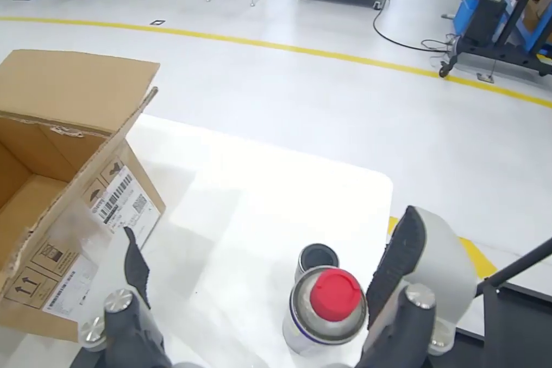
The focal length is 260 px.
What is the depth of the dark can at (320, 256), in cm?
33.3
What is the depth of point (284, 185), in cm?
47.9
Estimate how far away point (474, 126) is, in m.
1.547
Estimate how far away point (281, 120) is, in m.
1.607
